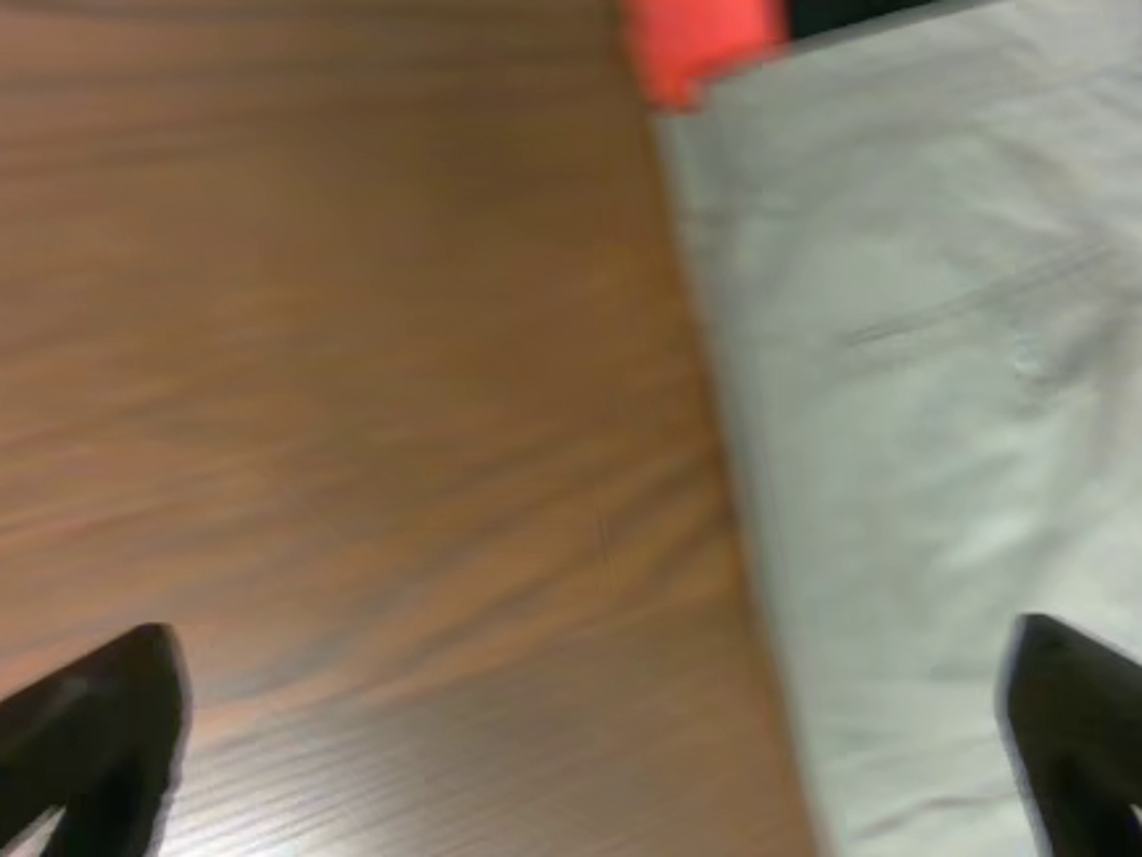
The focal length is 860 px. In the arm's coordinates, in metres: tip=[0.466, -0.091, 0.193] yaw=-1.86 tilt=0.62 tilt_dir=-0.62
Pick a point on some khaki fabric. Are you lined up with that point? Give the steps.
Khaki fabric: pixel (1029, 412)
Where the gripper would land if it went straight down: (452, 572)
Offset right in the image ≈ 0.201 m
Offset up in the image ≈ 0.058 m
Image right, in the arm's axes = (cos(yaw), sin(yaw)) = (cos(-1.86), sin(-1.86)) = (-0.285, -0.958)
Image up, in the arm's axes = (-sin(yaw), cos(yaw)) = (0.958, -0.285)
Move = offset right * image right + offset up * image up = 0.201 * (-0.285, -0.958) + 0.058 * (0.958, -0.285) = (-0.002, -0.209) m
New position = tip + move = (0.466, -0.091) + (-0.002, -0.209) = (0.464, -0.300) m
Distance to move = sqrt((-0.002)^2 + (-0.209)^2) = 0.209 m
Lined up (within 0.02 m)? 0.209 >= 0.02, so no
